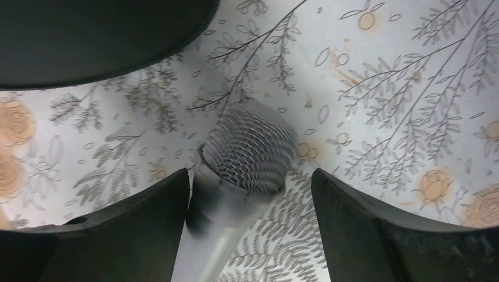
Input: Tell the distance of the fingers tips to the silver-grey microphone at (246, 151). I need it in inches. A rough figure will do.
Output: roughly 1 in
